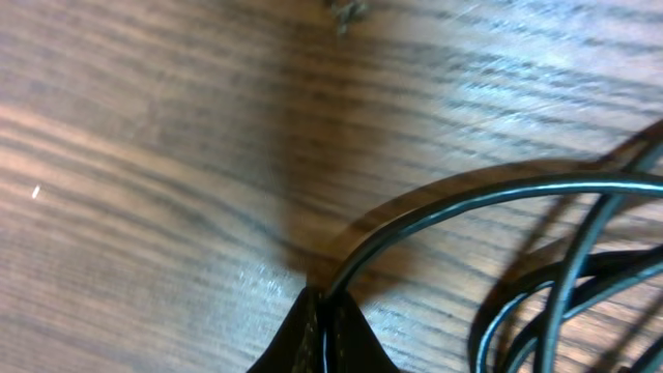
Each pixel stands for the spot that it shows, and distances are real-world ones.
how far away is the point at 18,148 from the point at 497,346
14.4 centimetres
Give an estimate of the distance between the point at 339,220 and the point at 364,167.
1.6 centimetres
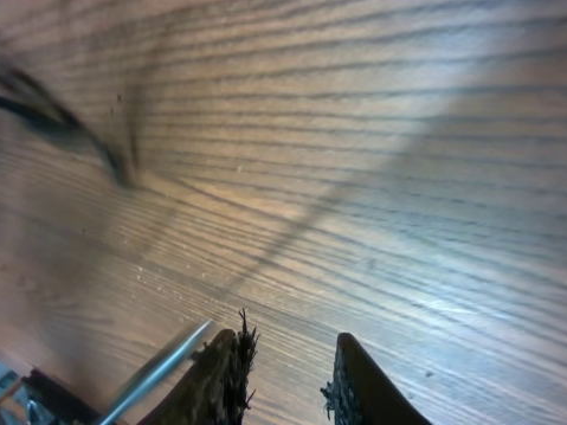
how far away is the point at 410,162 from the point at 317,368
14.3 centimetres
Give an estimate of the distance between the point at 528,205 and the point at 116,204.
23.9 centimetres
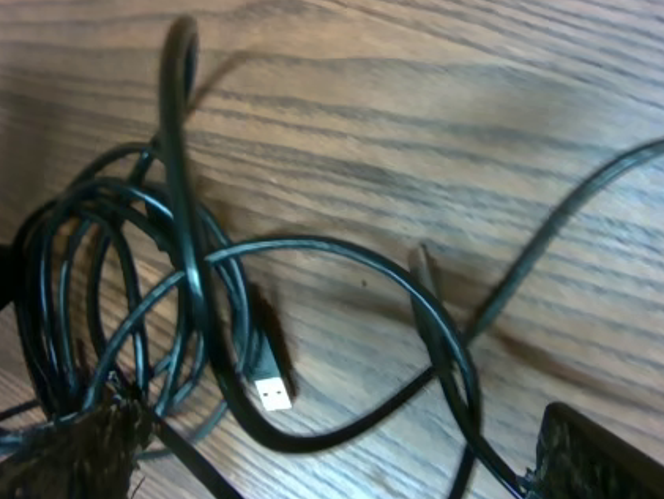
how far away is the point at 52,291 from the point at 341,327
13.0 centimetres
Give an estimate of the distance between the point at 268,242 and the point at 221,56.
7.5 centimetres
